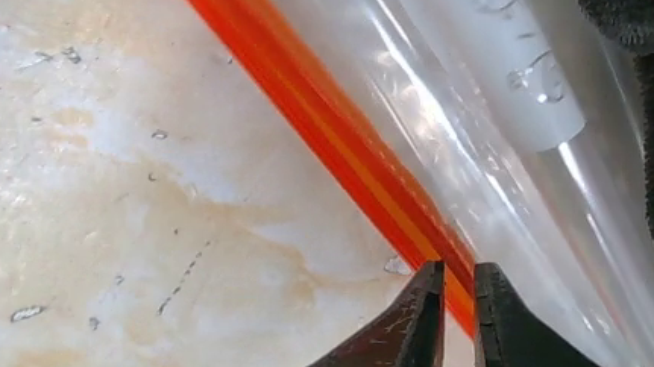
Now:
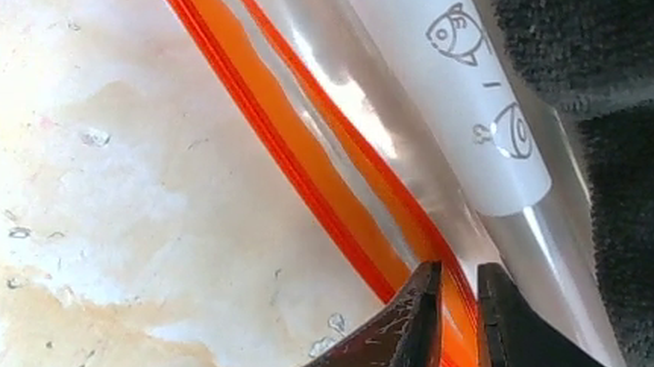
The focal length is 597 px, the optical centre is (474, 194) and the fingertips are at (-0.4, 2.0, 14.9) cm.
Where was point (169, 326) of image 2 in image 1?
[270, 227]
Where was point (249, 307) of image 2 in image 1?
[338, 217]
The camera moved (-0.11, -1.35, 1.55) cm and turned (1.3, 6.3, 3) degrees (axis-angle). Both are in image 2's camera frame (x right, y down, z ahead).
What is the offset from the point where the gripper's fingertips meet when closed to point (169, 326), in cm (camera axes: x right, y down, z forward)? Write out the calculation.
In image 1: (270, 227)
Lens distortion: small
Corrected for the turn = (270, 227) rotated by (-1.3, -6.3, -3) degrees = (196, 255)
Disparity in y = 255 - 326 = -71 px
Pixels from centre = 255 - 194 = 61 px
Depth = (focal length * move down - pixels from centre * move ahead) / disparity = (597 * (-1.35) - 61 * 1.55) / (-71) = (-805.95 - 94.55) / (-71) = -900.5 / (-71) = 12.7 cm
Right of the camera = (x - centre x) * depth / focal length = (169 - 474) * 12.7 / 597 = -6.5 cm
Down from the camera = (y - centre y) * depth / focal length = (326 - 194) * 12.7 / 597 = 2.8 cm
Offset = (right, down, depth) - fingertips = (-6.5, 2.8, 12.7) - (-0.4, 2.0, 14.9) = (-6.1, 0.8, -2.2) cm
Would the fingertips close on that exact spot? no
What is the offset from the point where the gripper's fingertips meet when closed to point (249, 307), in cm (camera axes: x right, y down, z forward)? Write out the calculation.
In image 1: (338, 217)
Lens distortion: small
Corrected for the turn = (338, 217) rotated by (-1.3, -6.3, -3) degrees = (269, 241)
Disparity in y = 241 - 307 = -66 px
Pixels from centre = 241 - 194 = 47 px
Depth = (focal length * move down - pixels from centre * move ahead) / disparity = (597 * (-1.35) - 47 * 1.55) / (-66) = (-805.95 - 72.85) / (-66) = -878.8 / (-66) = 13.3 cm
Right of the camera = (x - centre x) * depth / focal length = (249 - 474) * 13.3 / 597 = -5.0 cm
Down from the camera = (y - centre y) * depth / focal length = (307 - 194) * 13.3 / 597 = 2.5 cm
Offset = (right, down, depth) - fingertips = (-5.0, 2.5, 13.3) - (-0.4, 2.0, 14.9) = (-4.6, 0.5, -1.6) cm
Would the fingertips close on that exact spot? maybe
